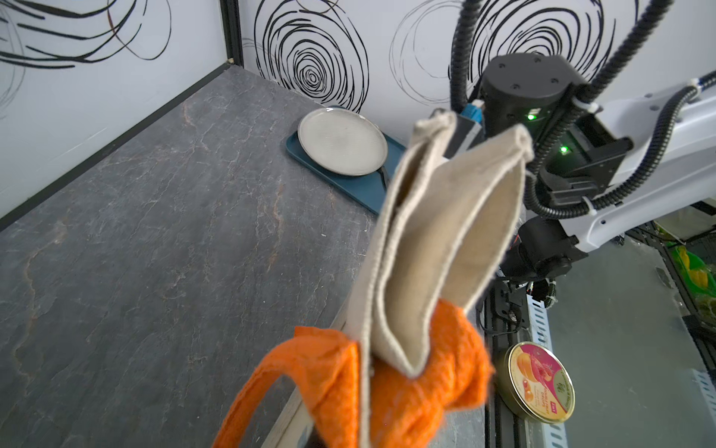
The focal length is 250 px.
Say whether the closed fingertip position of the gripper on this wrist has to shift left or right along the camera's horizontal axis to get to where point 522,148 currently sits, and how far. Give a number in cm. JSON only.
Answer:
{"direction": "right", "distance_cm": 4.2}

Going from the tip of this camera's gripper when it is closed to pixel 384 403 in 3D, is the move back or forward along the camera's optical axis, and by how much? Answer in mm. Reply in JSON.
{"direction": "back", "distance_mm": 38}

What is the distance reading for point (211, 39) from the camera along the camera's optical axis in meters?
0.591

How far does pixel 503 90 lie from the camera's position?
0.592 ft

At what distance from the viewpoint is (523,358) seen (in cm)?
38.0

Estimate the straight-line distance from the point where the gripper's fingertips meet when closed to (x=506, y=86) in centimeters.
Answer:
20.2

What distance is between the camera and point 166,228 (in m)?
0.386

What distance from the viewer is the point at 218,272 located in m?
0.372

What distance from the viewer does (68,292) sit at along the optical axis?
31.3 centimetres

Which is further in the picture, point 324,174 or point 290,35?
point 290,35

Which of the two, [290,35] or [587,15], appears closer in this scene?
[587,15]

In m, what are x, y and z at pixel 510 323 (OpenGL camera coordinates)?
(0.278, -0.164, -0.449)

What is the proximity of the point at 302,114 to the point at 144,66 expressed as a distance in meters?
0.304

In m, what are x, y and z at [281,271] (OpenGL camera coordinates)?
(-0.118, -0.067, -0.398)

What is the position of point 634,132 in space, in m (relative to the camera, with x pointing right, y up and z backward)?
(0.247, 0.078, -0.221)

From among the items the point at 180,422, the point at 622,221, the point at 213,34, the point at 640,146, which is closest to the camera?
the point at 640,146

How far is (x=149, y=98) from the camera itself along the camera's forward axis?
0.499 m

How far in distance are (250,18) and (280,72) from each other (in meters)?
0.122

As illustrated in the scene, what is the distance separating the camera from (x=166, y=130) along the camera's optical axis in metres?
0.482

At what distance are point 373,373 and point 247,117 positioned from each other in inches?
24.00

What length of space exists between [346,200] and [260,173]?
175 mm

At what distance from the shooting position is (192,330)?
327 mm

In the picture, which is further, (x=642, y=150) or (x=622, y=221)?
(x=622, y=221)

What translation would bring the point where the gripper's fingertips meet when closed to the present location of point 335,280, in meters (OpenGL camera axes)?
(-0.034, -0.034, -0.318)

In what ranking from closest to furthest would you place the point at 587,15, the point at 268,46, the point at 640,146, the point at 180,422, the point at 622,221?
1. the point at 640,146
2. the point at 180,422
3. the point at 622,221
4. the point at 587,15
5. the point at 268,46

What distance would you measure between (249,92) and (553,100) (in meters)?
0.624

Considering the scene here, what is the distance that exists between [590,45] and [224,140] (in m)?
0.721
